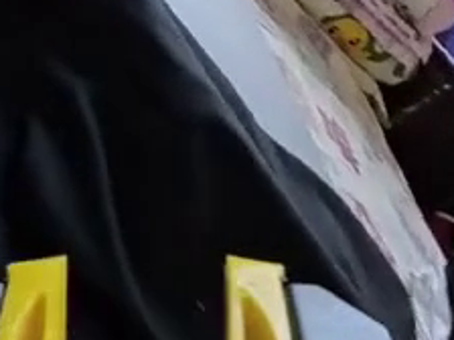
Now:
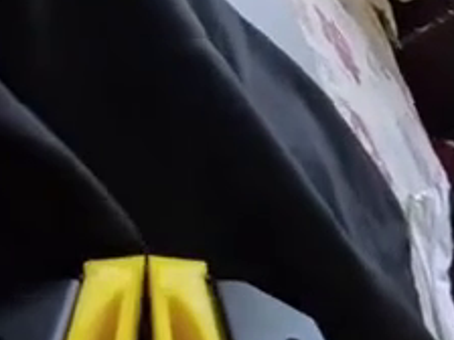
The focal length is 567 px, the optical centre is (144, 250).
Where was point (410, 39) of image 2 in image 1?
[399, 118]
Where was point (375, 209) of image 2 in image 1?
[386, 289]
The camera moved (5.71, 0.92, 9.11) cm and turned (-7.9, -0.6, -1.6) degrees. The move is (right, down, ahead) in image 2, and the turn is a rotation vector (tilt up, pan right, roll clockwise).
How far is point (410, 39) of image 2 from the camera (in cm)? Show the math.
Match in image 1: (399, 118)
Lens distortion: too large to triangulate
Estimated depth: about 175.8 cm
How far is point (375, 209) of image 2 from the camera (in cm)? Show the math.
Match in image 1: (386, 289)
Lens distortion: too large to triangulate
Estimated depth: about 48.2 cm
